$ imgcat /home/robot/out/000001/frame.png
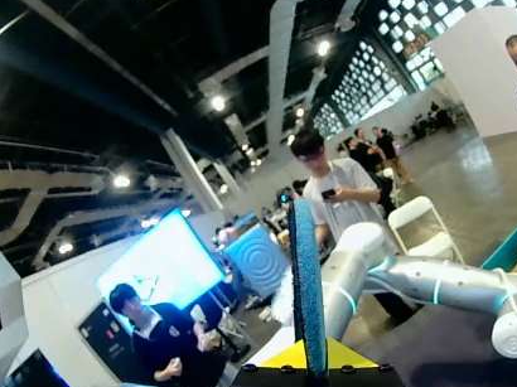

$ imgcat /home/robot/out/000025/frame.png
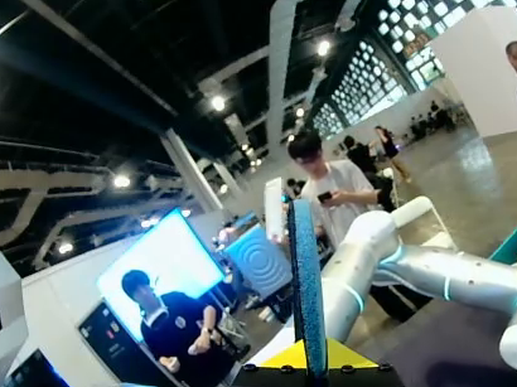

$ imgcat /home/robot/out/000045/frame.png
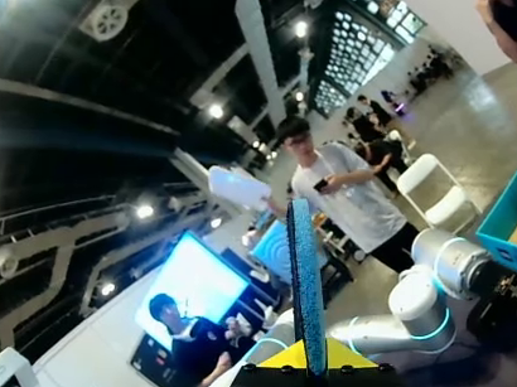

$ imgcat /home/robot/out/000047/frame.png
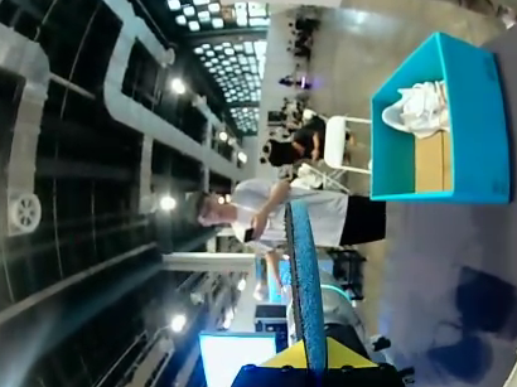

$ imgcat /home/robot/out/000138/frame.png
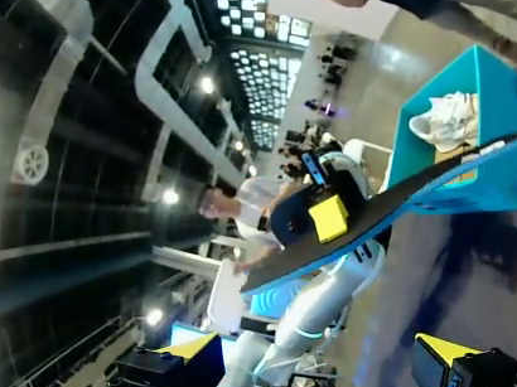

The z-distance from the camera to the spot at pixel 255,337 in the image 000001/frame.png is 3.45 m.
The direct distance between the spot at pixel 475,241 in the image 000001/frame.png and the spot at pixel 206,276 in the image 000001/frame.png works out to 2.59 m.
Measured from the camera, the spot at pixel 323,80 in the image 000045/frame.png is 6.90 m away.
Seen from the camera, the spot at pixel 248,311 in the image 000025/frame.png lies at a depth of 4.55 m.
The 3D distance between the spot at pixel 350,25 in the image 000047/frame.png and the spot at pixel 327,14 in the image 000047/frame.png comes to 2.37 m.
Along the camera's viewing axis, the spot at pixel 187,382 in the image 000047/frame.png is 5.15 m out.
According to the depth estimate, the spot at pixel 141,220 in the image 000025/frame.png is 6.46 m from the camera.
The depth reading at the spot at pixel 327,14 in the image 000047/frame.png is 5.62 m.
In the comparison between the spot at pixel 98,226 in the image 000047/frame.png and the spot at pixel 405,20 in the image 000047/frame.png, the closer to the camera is the spot at pixel 405,20 in the image 000047/frame.png.
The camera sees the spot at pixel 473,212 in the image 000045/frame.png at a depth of 1.78 m.
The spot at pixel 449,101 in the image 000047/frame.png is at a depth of 0.31 m.
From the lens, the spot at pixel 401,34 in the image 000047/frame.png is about 2.10 m away.
